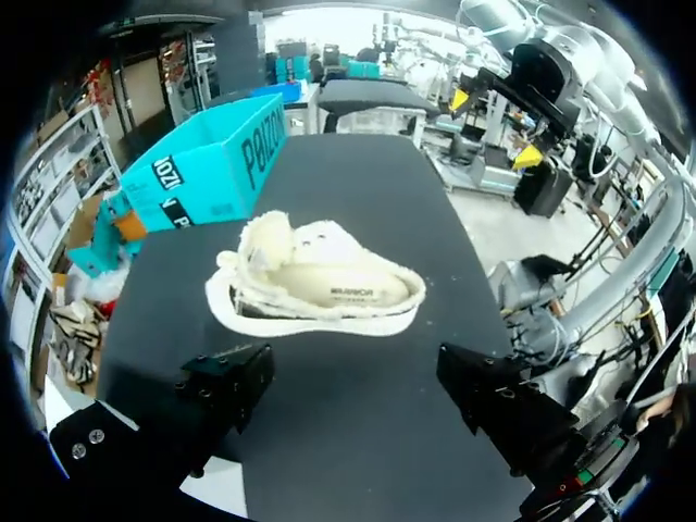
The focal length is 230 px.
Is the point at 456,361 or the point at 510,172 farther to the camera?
the point at 510,172

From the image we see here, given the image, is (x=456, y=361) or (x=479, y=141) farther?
(x=479, y=141)

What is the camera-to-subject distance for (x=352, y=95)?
110.3 centimetres

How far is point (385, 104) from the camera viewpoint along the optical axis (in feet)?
3.324

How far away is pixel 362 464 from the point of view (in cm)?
17.6

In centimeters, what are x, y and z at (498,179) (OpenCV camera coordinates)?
(124.4, -79.7, 165.6)

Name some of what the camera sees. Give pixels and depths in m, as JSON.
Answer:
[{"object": "shoebox", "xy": [206, 163], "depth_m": 0.273}, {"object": "shoe", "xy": [315, 285], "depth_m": 0.271}, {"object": "dark desk", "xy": [359, 413], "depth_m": 0.212}]

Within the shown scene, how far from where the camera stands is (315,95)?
4.189ft

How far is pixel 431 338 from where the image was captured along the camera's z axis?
268 mm

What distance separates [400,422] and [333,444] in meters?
0.076

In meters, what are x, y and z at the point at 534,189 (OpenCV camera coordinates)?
(1.632, -0.742, 1.575)

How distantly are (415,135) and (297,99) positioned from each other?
2.476ft

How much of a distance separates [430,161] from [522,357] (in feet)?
6.264

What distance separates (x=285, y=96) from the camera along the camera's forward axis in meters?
1.039

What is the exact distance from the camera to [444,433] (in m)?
0.197

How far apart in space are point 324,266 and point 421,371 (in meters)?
0.168

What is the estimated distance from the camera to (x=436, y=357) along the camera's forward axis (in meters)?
0.253
